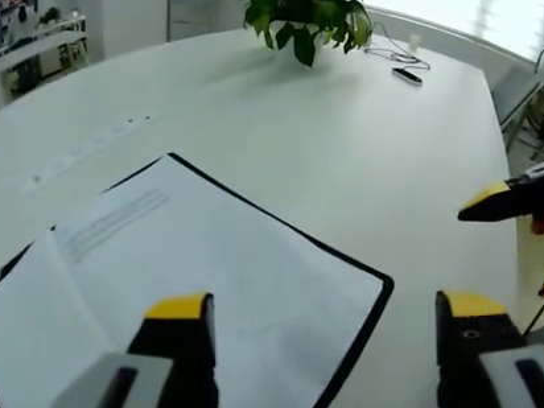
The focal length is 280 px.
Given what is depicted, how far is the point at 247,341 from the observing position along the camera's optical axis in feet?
0.610

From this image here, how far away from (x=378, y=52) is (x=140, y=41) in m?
2.392

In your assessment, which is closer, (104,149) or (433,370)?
(433,370)

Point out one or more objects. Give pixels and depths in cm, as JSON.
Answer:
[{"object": "plant", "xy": [303, 4], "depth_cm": 55.1}, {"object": "folder", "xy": [163, 247], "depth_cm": 24.5}]

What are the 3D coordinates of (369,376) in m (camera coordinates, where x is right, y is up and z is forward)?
(0.065, -0.134, 0.173)

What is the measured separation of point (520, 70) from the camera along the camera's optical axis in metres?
0.600

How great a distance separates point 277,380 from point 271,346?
27 millimetres

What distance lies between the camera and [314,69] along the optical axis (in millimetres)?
693

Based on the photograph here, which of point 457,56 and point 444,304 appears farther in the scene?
point 457,56

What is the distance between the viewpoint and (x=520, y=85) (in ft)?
1.774

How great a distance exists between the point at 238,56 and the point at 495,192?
2.631 ft

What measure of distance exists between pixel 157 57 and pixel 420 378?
0.975 metres

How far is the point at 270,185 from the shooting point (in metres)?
0.331

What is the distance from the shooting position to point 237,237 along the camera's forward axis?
10.15 inches

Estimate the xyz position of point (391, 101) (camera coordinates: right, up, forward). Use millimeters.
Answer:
(268, 233, 560)

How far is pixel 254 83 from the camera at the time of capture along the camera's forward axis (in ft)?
1.899

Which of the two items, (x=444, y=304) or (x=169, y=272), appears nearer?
(x=444, y=304)

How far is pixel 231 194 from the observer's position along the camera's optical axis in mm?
315
